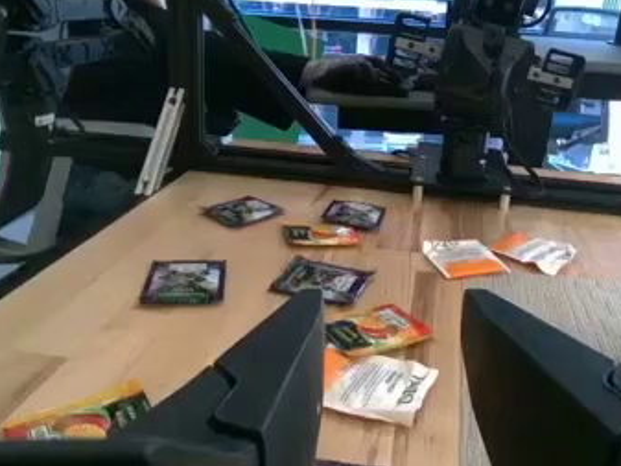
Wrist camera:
1. Let me know the depth of point (596,304). A rough figure will do.
501 mm.
2. What's the distance to point (575,450) from the camera position? A rough figure will do.
66 mm.
3. Which is closer: point (400,245), point (146,150)?
Point (400,245).
